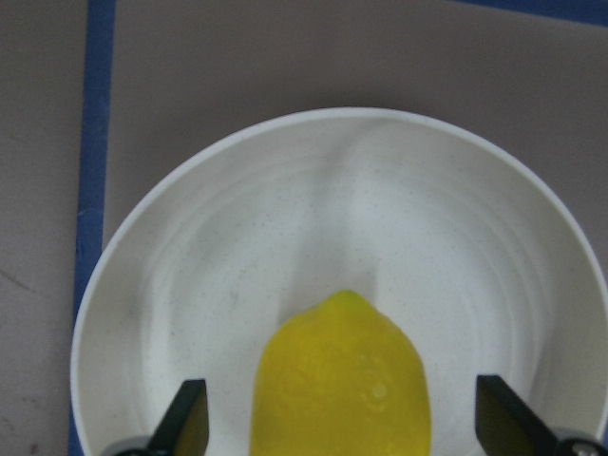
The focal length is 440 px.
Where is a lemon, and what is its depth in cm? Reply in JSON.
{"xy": [340, 391], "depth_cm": 12.5}
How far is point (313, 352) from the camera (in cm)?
13.2
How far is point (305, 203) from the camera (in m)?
0.17
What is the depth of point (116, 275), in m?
0.15
